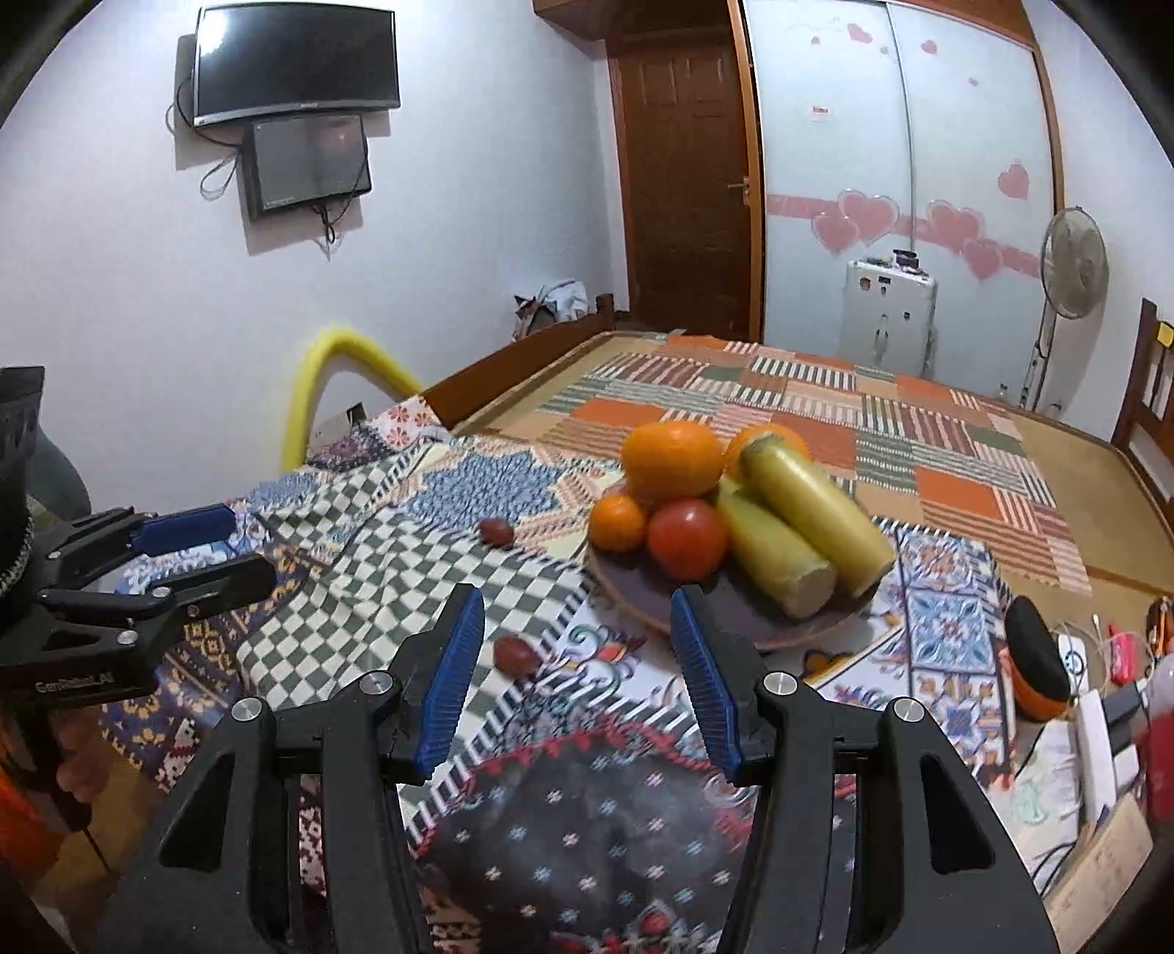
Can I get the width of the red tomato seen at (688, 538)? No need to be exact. 44 mm
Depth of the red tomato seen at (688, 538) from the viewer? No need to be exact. 244 mm
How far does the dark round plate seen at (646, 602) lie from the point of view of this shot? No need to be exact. 243 mm
